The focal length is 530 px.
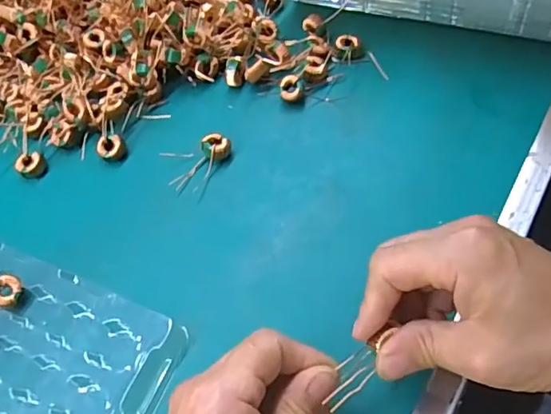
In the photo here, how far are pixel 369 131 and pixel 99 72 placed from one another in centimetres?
23.4

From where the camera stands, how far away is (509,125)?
1.281 ft

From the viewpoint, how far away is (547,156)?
0.369 meters

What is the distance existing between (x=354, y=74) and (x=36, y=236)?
0.282m

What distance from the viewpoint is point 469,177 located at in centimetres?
37.4

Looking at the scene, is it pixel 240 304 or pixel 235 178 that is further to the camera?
pixel 235 178

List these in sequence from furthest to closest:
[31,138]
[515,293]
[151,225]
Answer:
[31,138] → [151,225] → [515,293]

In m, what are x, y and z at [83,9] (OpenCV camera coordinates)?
(-0.172, -0.177, 0.474)

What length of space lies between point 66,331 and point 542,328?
287 mm

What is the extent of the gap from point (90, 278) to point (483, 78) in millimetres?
335

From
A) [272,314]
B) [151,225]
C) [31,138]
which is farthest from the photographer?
[31,138]

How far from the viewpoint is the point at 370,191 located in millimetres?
382

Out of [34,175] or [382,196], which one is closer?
[382,196]

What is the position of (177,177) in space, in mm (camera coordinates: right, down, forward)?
(-75, -22, 404)

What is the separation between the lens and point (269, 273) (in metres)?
0.365

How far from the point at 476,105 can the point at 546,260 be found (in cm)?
20.1

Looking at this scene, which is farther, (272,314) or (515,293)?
(272,314)

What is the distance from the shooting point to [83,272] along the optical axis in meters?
0.367

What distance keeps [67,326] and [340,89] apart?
274 mm

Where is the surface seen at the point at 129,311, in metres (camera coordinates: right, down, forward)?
(-0.093, 0.067, 0.340)

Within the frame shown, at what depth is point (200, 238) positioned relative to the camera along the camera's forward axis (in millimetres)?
382

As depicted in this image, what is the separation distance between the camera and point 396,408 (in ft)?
0.993

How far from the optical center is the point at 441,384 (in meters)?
0.301
